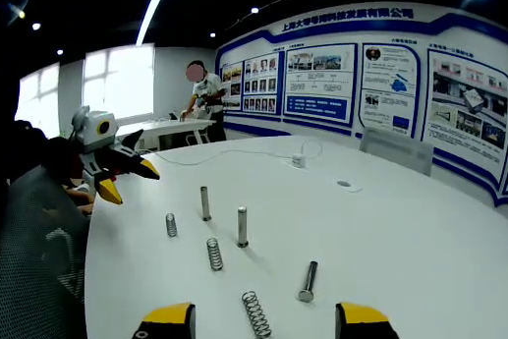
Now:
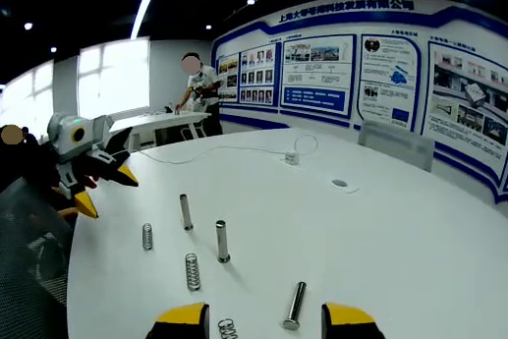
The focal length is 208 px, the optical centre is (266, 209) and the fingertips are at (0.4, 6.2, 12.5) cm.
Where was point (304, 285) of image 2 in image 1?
[316, 263]
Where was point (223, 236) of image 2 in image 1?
[243, 223]
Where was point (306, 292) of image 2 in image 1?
[317, 269]
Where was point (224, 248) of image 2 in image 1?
[244, 234]
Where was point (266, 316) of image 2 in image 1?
[284, 291]
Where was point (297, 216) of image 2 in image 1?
[306, 210]
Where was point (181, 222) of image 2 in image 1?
[199, 214]
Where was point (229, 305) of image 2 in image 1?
[250, 282]
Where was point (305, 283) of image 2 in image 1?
[316, 262]
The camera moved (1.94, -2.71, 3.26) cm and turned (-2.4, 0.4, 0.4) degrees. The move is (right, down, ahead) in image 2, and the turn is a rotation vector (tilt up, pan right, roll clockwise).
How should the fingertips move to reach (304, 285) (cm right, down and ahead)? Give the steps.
Same point in image 1: (316, 263)
Lens distortion: small
With the camera's turn undone = (316, 263) rotated by (2.4, -0.4, -0.4) degrees = (314, 253)
Shift in y = 253 - 285 = -32 px
Pixels from centre = 253 - 209 = 44 px
Depth = (focal length * move down - pixels from centre * move ahead) / shift = (208 * (-2.71) - 44 * 3.26) / (-32) = (-563.68 - 143.44) / (-32) = -707.12 / (-32) = 22.1 cm
Right of the camera ≈ 4.3 cm
Down from the camera ≈ 8.6 cm
Offset = (right, down, depth) - fingertips = (4.3, 8.6, 22.1) - (0.4, 6.2, 12.5) = (3.9, 2.4, 9.6) cm
Between the fingers? no
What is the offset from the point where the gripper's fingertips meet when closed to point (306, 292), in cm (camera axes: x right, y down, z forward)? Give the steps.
Same point in image 1: (317, 269)
Lens distortion: small
With the camera's turn undone = (317, 269) rotated by (2.4, -0.4, -0.4) degrees = (315, 259)
Shift in y = 259 - 292 = -33 px
Pixels from centre = 259 - 209 = 50 px
Depth = (focal length * move down - pixels from centre * move ahead) / shift = (208 * (-2.71) - 50 * 3.26) / (-33) = (-563.68 - 163) / (-33) = -726.68 / (-33) = 22.0 cm
Right of the camera ≈ 4.5 cm
Down from the camera ≈ 9.4 cm
Offset = (right, down, depth) - fingertips = (4.5, 9.4, 22.0) - (0.4, 6.2, 12.5) = (4.1, 3.2, 9.5) cm
Between the fingers? no
